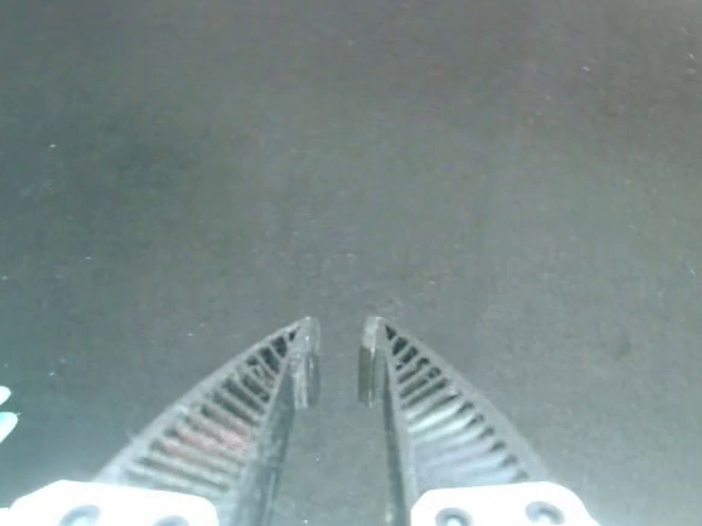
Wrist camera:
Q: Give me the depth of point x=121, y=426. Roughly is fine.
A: 23 centimetres.
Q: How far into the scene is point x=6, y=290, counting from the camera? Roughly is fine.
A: 23 centimetres.
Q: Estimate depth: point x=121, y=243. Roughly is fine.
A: 24 centimetres.
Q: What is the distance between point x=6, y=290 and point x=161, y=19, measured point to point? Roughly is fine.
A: 14 centimetres.
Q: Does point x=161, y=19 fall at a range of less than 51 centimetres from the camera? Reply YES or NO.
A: YES.
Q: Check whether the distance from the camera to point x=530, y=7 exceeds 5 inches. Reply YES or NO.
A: YES.
